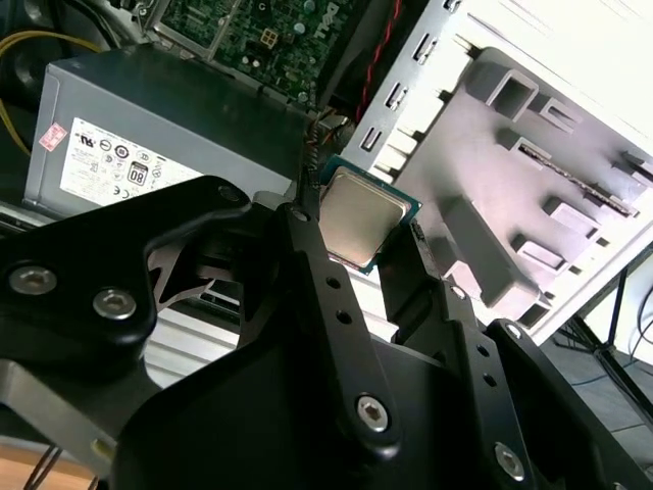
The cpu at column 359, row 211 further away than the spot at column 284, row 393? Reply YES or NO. YES
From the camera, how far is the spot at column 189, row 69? 28.8 cm
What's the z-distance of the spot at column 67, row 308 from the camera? 6.0 cm
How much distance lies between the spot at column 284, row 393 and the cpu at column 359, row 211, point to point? 8.8 cm
